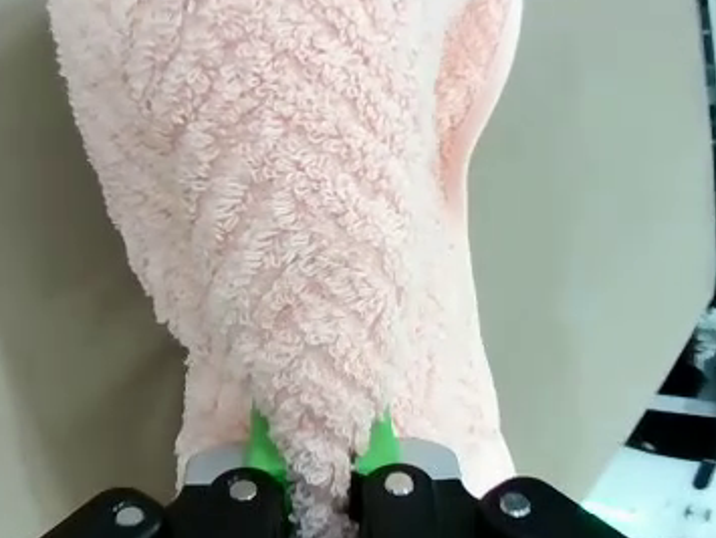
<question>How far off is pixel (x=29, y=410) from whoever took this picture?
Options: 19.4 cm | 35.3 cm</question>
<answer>19.4 cm</answer>
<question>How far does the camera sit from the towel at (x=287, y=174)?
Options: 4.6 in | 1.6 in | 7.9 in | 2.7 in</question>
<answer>4.6 in</answer>
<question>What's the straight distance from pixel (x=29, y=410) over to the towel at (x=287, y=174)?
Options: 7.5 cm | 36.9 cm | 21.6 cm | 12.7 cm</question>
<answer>12.7 cm</answer>
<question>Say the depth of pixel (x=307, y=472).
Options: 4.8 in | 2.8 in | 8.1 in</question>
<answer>4.8 in</answer>
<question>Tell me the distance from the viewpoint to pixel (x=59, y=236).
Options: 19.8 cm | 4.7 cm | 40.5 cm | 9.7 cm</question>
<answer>19.8 cm</answer>
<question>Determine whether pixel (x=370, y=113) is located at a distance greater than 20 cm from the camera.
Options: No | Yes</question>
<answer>No</answer>
